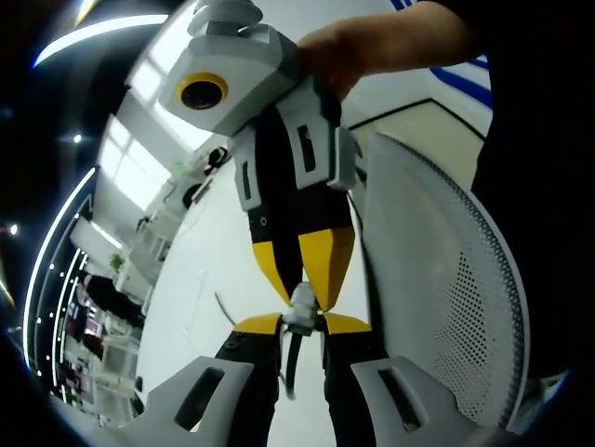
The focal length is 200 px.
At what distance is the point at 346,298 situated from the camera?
1.108 feet

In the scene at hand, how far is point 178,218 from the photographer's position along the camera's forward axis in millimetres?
1484

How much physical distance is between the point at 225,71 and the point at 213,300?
616 millimetres

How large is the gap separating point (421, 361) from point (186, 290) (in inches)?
31.70

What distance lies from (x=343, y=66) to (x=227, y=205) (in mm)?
870

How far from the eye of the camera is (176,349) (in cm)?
49.6

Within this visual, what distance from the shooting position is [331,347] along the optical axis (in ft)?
0.23

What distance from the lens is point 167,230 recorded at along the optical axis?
9.044ft

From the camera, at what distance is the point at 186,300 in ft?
2.06

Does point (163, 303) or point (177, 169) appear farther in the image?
point (177, 169)

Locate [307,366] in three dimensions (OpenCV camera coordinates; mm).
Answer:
(12, 259, 290)

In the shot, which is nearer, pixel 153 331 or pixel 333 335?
pixel 333 335

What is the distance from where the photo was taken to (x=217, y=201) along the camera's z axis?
3.323 ft

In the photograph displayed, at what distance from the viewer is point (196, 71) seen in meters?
0.06

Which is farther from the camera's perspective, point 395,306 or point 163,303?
point 163,303

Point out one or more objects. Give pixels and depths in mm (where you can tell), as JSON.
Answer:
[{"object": "gland", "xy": [302, 303], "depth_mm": 106}, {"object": "black cable", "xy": [290, 359]}]

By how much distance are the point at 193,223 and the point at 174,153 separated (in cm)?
215.7

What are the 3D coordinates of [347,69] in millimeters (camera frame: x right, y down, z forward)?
(34, -113, 108)
